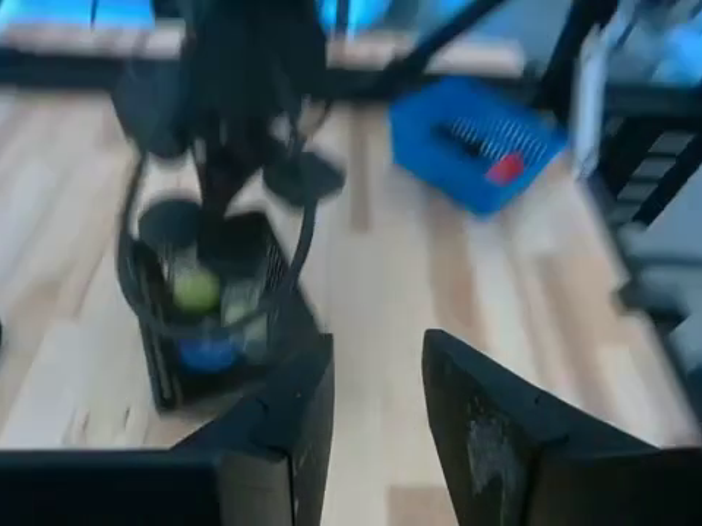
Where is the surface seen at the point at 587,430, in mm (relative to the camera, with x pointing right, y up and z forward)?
(31, -22, 62)

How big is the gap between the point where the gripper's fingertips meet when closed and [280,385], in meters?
0.04

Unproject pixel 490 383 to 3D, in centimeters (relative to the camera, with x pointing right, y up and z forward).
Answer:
(2.3, -2.0, 7.7)

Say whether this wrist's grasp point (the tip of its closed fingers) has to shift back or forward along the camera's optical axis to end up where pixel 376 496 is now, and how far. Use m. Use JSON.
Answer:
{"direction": "forward", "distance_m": 0.196}

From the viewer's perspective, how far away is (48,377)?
1.112 feet

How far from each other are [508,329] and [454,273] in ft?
0.22

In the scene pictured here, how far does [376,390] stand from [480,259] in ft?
0.55

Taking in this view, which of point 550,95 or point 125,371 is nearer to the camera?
point 125,371

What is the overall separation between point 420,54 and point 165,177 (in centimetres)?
31.5

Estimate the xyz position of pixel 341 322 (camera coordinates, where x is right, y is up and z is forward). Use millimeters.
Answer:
(-8, -49, 388)

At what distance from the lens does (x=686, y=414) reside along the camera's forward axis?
1.174ft

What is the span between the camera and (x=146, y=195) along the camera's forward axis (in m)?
0.47

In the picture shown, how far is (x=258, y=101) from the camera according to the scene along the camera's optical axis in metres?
0.24

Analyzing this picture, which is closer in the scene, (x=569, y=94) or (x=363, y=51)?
(x=569, y=94)

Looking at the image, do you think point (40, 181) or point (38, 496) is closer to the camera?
point (38, 496)

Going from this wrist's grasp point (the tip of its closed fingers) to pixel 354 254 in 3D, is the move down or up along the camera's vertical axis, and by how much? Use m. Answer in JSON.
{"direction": "up", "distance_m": 0.027}

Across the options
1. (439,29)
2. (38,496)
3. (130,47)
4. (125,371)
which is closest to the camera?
(38,496)

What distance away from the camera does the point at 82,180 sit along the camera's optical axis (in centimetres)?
47.3

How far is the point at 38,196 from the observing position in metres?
0.46

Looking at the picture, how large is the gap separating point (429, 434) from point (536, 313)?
149mm

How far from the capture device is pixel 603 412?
35.4cm

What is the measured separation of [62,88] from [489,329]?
565 mm

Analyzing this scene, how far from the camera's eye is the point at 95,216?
443mm

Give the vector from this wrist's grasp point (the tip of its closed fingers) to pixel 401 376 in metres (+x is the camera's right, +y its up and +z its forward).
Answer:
(0.031, -0.066, 0.253)

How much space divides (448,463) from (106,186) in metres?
0.48

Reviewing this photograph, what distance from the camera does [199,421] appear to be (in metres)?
0.33

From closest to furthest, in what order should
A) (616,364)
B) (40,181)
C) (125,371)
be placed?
(125,371) < (616,364) < (40,181)
